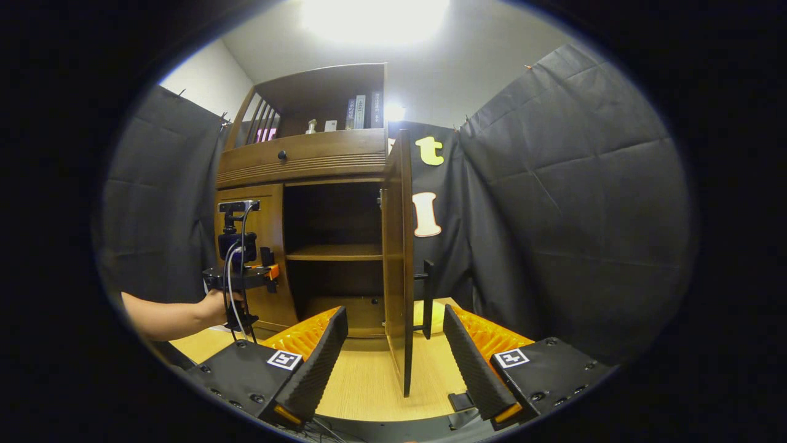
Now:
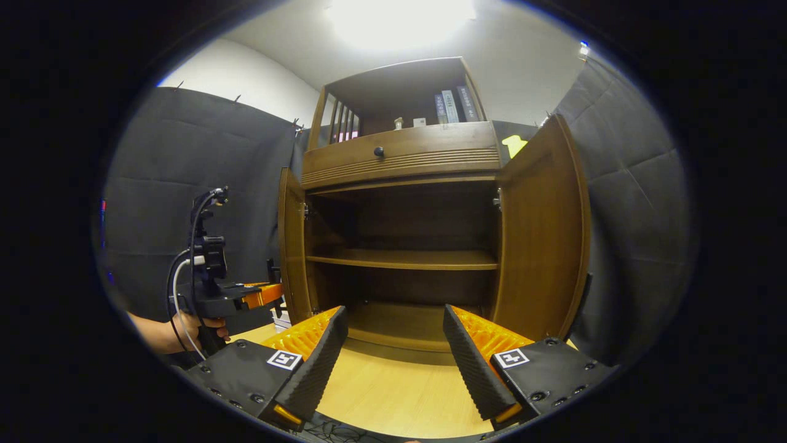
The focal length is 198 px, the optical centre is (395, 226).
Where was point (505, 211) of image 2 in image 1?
[384, 209]
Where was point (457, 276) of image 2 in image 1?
[360, 269]
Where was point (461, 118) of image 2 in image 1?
[366, 123]
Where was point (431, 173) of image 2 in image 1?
[323, 176]
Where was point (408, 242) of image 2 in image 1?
[312, 238]
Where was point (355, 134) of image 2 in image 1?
[273, 131]
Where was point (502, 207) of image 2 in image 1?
[382, 205]
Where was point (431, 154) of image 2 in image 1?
[327, 157]
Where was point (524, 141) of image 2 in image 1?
[436, 143]
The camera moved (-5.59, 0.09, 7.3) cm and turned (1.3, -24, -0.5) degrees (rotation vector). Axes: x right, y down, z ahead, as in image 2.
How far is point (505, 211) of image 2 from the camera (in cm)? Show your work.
Match in image 1: (384, 209)
Lens distortion: too large to triangulate
Depth by eye ≈ 34.0 cm
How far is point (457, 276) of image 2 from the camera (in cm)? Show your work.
Match in image 1: (360, 269)
Lens distortion: too large to triangulate
Depth by eye ≈ 78.8 cm
